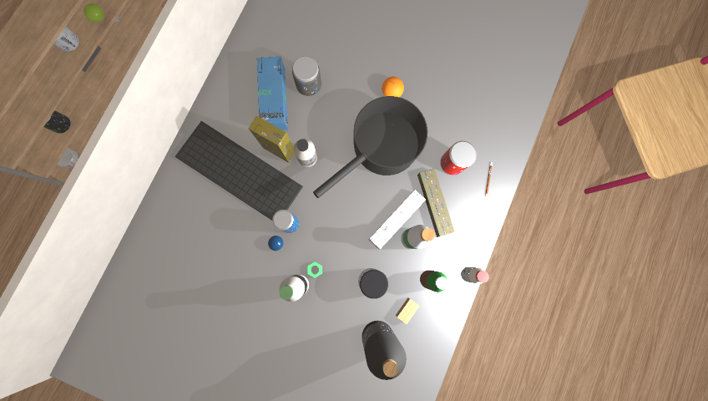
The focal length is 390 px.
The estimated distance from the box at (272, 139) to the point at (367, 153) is 305 millimetres.
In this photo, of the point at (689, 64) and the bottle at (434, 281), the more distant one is the point at (689, 64).
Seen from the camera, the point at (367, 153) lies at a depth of 1152 millimetres.
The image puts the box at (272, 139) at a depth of 968 millimetres.
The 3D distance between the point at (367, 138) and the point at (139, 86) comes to 602 millimetres.
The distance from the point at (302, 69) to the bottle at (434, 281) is 666 millimetres.
